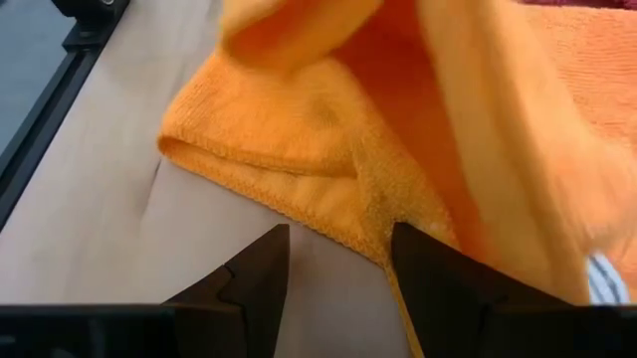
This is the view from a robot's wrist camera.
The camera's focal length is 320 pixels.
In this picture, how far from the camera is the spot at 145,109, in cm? The spot at 145,109 sits about 14.0 cm away.
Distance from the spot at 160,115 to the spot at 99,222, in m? Straight line: 0.051 m.
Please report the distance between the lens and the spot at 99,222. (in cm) The depth is 11.2 cm.
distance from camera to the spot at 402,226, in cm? Somewhere near 10.2 cm.
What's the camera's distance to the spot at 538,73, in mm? The depth is 95 mm.
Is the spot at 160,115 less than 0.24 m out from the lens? yes
